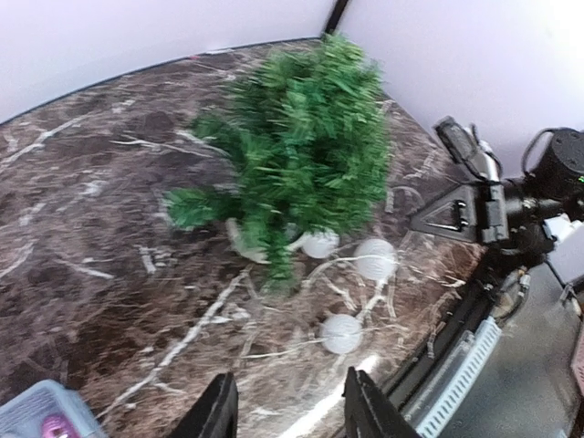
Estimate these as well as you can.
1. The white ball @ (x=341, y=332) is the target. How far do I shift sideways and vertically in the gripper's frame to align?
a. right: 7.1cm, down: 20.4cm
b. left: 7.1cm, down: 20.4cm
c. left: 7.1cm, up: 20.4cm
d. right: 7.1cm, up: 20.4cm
a. right: 7.1cm, down: 20.4cm
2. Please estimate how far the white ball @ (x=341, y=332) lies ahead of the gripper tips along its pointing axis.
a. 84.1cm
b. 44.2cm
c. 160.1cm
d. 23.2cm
d. 23.2cm
